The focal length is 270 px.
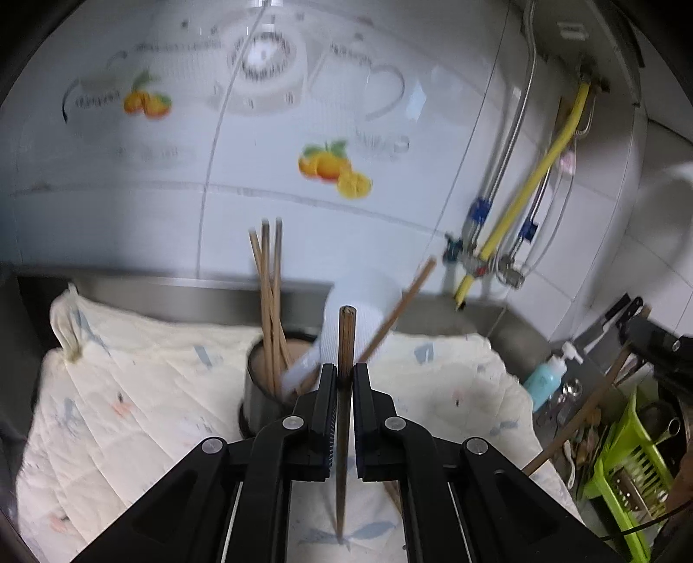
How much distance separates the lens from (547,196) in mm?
445

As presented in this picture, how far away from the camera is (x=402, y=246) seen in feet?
1.289

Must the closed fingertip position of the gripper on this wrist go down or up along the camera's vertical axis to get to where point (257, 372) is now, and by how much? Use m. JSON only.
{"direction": "down", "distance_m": 0.035}

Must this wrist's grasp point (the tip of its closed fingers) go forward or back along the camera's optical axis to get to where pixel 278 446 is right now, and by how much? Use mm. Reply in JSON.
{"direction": "back", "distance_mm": 64}

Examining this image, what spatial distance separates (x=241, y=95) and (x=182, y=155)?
0.295 ft

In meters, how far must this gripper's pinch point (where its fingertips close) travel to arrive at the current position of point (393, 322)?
0.107

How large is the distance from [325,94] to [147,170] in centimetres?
21.6

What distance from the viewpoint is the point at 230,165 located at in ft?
0.806

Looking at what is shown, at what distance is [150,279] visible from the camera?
25.5 centimetres

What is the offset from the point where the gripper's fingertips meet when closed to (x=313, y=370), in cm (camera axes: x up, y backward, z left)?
(-3.6, -13.0, 3.3)

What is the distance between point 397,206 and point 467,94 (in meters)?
0.215

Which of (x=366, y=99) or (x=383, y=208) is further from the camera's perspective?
(x=383, y=208)

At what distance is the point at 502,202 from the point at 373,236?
26.6 cm

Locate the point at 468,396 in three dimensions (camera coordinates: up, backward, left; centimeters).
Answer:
(-17.2, -42.0, -21.7)

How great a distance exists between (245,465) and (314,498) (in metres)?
0.221

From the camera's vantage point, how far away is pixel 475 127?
12.16 inches

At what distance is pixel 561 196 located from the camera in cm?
41.3

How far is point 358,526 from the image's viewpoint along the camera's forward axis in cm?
20.1

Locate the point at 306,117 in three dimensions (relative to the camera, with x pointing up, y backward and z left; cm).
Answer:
(20.3, -24.3, 4.5)

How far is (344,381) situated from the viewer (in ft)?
0.398

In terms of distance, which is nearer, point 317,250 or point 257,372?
point 257,372

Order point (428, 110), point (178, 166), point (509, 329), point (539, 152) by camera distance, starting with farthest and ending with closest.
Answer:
point (509, 329) → point (539, 152) → point (428, 110) → point (178, 166)

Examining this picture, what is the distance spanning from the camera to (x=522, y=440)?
351 millimetres

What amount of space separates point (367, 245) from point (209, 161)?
0.237m

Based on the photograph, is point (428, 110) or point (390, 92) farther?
point (428, 110)

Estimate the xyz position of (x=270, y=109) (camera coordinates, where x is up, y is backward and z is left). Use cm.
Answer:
(20.5, -22.4, 8.3)

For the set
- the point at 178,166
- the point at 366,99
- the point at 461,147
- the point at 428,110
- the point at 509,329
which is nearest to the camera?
the point at 178,166
